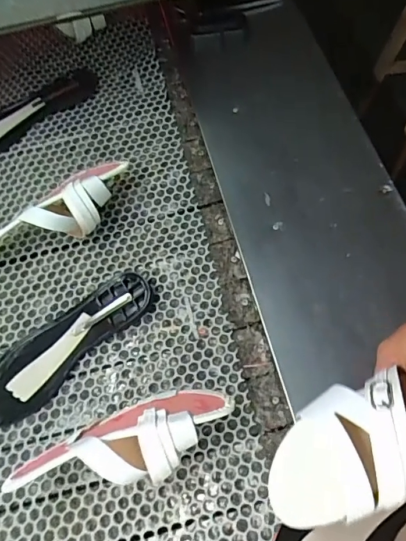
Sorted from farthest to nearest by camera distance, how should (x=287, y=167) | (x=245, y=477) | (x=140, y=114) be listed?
(x=140, y=114) > (x=287, y=167) > (x=245, y=477)

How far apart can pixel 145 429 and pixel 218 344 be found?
150 mm

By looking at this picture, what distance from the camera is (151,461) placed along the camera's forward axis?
0.437 metres

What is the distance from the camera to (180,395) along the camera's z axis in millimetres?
502

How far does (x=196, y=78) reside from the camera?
72.9 cm

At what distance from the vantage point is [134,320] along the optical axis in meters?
0.584

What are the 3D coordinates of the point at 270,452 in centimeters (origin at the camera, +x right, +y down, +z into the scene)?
(7.8, 20.9, 49.1)

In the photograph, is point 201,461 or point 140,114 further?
point 140,114

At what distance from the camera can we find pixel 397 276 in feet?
1.737

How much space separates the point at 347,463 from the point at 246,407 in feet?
0.603

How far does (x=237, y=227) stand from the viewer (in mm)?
597

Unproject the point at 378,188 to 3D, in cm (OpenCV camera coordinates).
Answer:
(24.7, -11.5, 58.7)

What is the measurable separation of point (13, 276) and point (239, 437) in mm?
393

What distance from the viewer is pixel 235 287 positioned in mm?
585

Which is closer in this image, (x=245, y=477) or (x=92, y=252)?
(x=245, y=477)

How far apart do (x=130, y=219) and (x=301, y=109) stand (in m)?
0.308

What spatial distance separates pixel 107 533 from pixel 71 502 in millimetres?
54

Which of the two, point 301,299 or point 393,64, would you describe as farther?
point 393,64

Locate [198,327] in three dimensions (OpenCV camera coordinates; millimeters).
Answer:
(-5, 75, 568)

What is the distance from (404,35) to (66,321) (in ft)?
4.285

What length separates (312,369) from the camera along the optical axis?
51.7 cm

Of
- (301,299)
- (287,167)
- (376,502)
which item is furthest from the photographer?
(287,167)

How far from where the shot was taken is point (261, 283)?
0.564 metres
